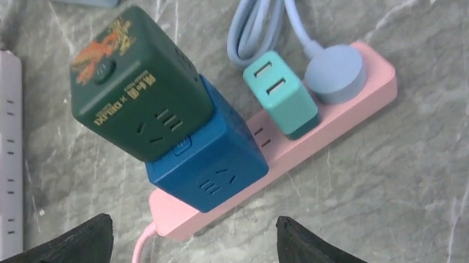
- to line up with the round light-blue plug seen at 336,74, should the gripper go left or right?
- right
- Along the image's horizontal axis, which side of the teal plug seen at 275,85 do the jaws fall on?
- left
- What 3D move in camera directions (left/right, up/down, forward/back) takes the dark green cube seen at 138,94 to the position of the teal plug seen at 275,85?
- right: 75mm / up: 13mm / forward: 34mm
